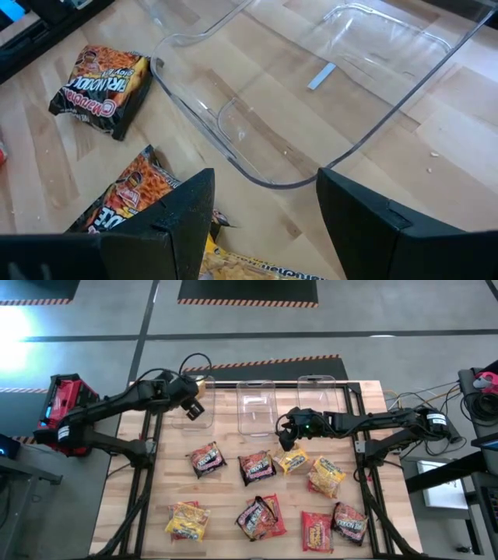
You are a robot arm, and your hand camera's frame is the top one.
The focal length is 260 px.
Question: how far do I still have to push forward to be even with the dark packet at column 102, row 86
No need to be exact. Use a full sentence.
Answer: The fingertips would draw even with the dark packet at column 102, row 86 after a forward move of 23 cm.

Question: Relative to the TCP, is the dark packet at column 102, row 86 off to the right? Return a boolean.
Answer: false

